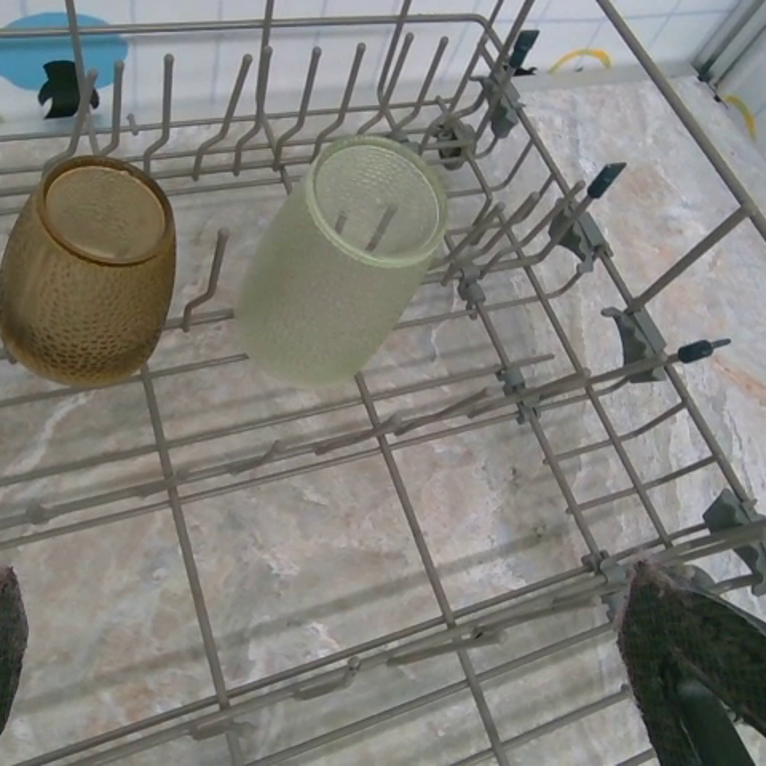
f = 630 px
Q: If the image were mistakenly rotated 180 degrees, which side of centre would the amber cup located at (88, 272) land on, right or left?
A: right
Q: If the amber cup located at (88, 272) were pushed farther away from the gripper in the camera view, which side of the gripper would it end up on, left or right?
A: left
